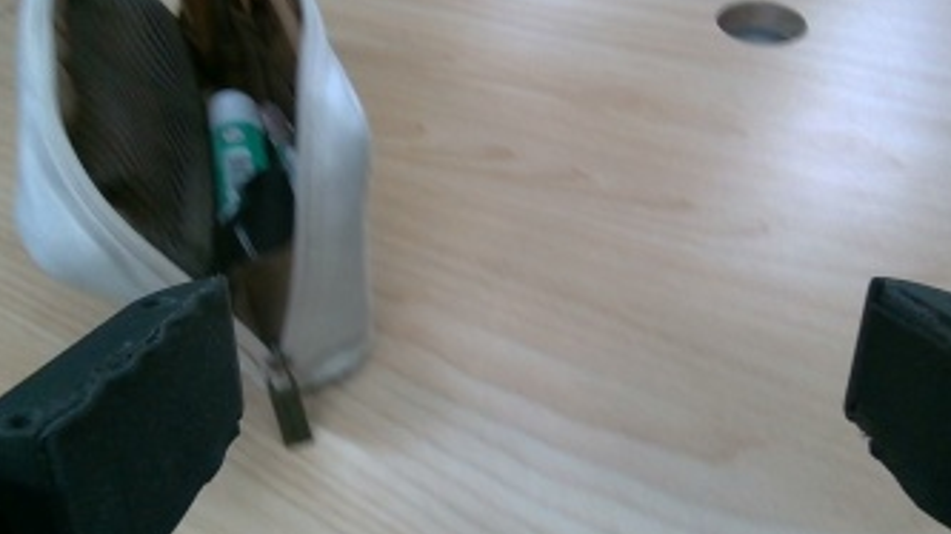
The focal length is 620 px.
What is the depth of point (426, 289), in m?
0.249
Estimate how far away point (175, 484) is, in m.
0.072
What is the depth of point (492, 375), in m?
0.223
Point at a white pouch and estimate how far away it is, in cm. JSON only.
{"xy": [124, 64], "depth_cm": 24.6}
